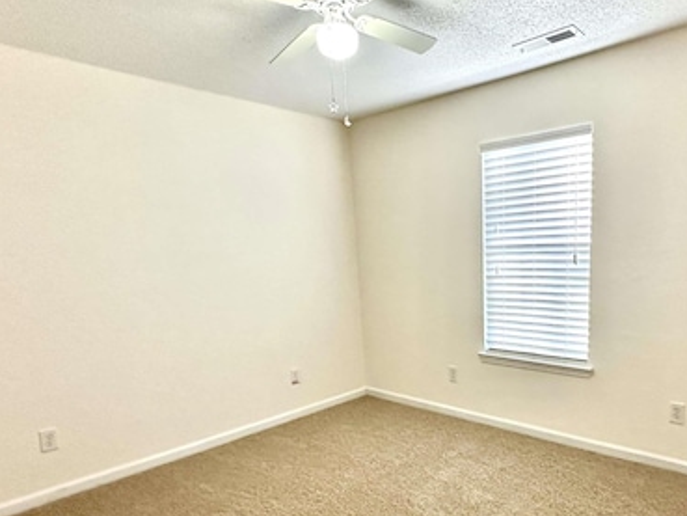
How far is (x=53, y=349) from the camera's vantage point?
2.94 m

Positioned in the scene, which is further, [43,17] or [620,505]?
[43,17]

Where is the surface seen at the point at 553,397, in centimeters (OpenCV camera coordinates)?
(143, 95, 291)

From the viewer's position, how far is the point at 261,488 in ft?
8.89

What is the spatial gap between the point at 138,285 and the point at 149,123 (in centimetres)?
100

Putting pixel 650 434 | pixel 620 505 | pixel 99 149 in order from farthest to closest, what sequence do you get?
pixel 99 149, pixel 650 434, pixel 620 505

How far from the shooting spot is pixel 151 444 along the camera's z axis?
3218mm

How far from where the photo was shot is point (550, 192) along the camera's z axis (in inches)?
116

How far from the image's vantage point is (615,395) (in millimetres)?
2593

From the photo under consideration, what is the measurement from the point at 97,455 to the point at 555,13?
3.48 m

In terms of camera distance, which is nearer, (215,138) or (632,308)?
(632,308)

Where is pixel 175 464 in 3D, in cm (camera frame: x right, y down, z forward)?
(-107, 138, 320)

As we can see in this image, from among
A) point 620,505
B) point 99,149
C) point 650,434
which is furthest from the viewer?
point 99,149

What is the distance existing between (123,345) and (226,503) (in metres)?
1.19

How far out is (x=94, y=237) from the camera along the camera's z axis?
10.2 ft

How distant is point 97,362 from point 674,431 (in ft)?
11.2

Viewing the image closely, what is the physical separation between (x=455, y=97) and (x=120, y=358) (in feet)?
9.21

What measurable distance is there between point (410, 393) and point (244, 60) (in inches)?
105

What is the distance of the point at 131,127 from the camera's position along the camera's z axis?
10.7ft

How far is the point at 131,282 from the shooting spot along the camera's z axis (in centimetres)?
322

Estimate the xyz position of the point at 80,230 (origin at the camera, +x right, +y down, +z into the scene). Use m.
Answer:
(-1.44, -0.11, 3.07)

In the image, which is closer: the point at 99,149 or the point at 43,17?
the point at 43,17

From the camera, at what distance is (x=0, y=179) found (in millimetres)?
2865
